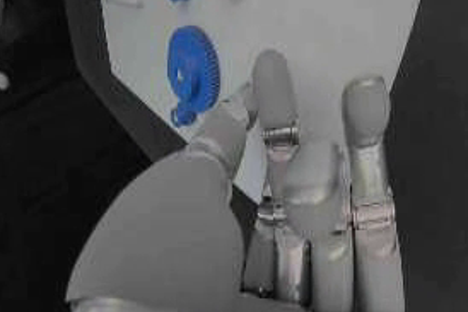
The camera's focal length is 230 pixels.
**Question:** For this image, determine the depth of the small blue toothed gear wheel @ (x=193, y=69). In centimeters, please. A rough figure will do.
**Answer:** approx. 17 centimeters

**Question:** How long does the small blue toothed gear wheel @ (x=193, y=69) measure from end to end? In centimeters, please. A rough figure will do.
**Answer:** approx. 8 centimeters

